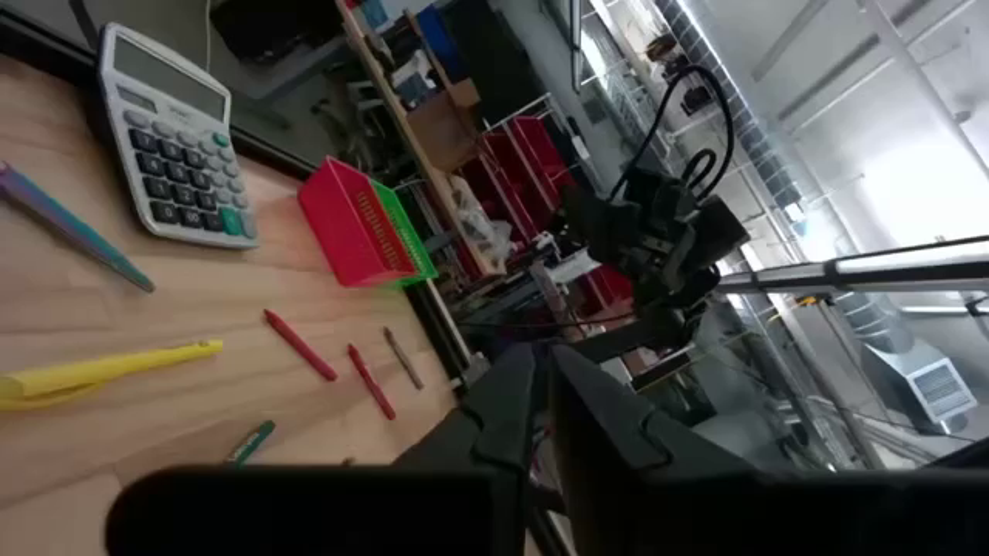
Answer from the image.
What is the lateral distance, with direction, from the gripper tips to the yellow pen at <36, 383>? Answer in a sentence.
In the left-right direction, the yellow pen at <36, 383> is displaced from the claw by 203 millimetres left.
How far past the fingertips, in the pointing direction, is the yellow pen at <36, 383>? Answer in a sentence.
Along the tool axis, the yellow pen at <36, 383> sits beyond the tool tip by 82 millimetres.
